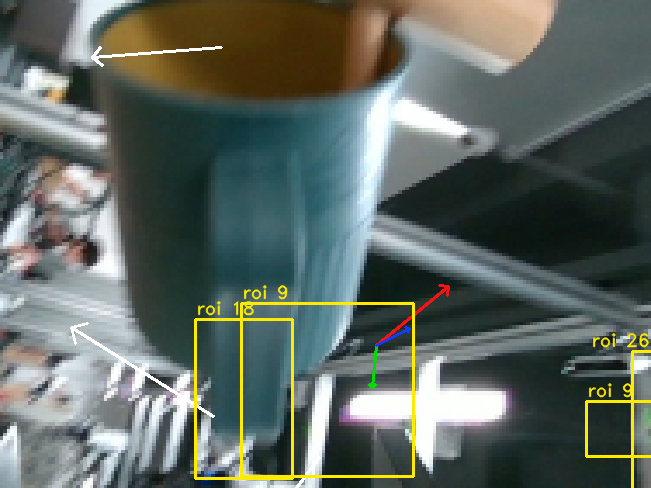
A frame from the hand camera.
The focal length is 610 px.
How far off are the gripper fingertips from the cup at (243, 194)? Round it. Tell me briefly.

Approximately 0.07 metres.

